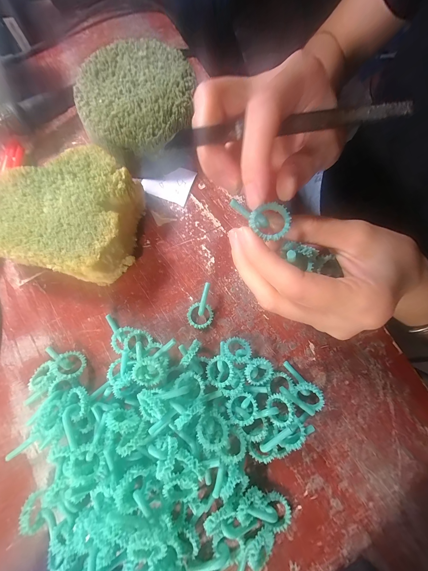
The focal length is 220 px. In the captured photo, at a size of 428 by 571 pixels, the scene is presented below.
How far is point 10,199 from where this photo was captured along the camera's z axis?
15.7 centimetres

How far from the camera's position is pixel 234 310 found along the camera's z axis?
18.4 cm

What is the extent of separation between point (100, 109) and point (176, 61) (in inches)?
3.00

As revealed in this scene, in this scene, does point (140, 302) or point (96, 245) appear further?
point (140, 302)

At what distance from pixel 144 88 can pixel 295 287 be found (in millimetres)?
198

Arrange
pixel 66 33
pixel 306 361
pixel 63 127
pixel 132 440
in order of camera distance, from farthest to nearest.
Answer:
pixel 66 33
pixel 63 127
pixel 306 361
pixel 132 440

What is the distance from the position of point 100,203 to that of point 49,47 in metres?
0.240

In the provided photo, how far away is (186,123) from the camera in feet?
0.598

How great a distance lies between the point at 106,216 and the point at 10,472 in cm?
19.9

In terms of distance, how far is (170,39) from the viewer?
0.815 ft

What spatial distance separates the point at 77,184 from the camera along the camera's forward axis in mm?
164

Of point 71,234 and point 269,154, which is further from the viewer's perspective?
point 71,234

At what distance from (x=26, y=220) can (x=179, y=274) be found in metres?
0.115

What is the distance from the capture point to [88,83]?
7.03 inches

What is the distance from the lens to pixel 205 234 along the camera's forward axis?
198mm

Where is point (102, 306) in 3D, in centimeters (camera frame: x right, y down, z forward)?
(-9.4, 1.8, 18.4)

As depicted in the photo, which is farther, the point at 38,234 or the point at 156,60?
the point at 156,60

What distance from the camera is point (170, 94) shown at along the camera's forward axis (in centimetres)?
17.6

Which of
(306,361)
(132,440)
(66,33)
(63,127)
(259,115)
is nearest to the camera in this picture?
(259,115)

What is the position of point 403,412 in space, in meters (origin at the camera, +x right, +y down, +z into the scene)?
(0.146, 0.098, 0.168)

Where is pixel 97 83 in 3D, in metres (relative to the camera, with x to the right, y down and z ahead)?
(-0.096, -0.167, 0.180)

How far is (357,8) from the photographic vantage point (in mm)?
213

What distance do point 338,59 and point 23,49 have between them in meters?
0.342
